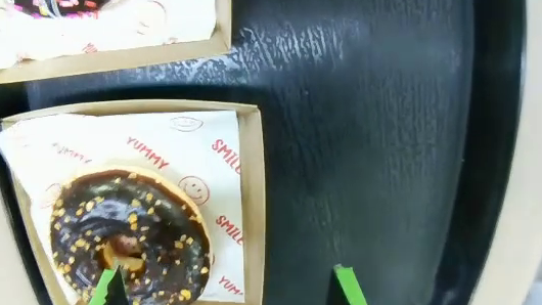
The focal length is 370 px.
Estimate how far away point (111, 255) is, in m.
0.17
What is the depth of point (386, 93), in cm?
16.9
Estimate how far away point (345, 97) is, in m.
0.17
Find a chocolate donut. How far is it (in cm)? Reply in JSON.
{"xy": [118, 217], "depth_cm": 16.6}
